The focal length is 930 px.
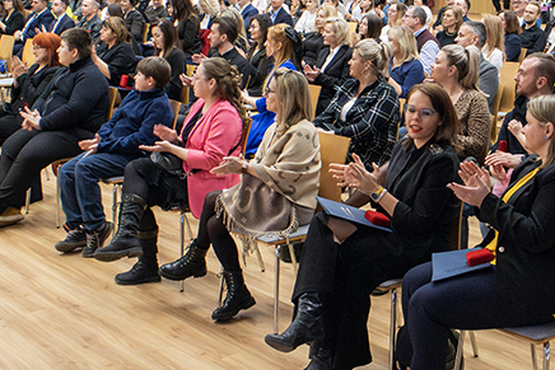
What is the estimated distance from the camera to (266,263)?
18.7 ft

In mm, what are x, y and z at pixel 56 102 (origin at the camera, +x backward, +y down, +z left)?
(-6131, -543, 1417)

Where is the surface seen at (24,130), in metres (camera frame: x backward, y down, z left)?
(-6.34, -0.37, 1.67)

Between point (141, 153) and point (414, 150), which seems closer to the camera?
point (414, 150)

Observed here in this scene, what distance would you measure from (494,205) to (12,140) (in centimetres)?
398

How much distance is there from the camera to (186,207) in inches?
211

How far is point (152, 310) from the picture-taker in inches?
194

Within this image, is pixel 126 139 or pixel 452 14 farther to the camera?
pixel 452 14

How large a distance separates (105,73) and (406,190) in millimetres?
3575

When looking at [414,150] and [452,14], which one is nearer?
[414,150]

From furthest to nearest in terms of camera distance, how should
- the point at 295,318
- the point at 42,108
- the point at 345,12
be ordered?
1. the point at 345,12
2. the point at 42,108
3. the point at 295,318

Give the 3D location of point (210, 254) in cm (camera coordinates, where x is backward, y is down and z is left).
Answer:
(-608, 44, 42)

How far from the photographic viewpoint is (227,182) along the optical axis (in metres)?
4.90

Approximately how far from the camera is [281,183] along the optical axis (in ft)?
14.7

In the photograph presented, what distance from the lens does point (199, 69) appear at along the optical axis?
506 centimetres

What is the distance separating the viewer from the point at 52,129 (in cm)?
614

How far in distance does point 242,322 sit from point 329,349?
31.0 inches

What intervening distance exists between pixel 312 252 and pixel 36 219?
130 inches

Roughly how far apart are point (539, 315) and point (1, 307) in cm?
290

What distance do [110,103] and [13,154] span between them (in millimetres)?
714

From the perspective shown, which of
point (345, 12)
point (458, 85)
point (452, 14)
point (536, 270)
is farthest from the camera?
point (345, 12)

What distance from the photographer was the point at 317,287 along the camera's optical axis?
3.90 metres

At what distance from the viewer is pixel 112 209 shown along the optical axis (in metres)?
6.52
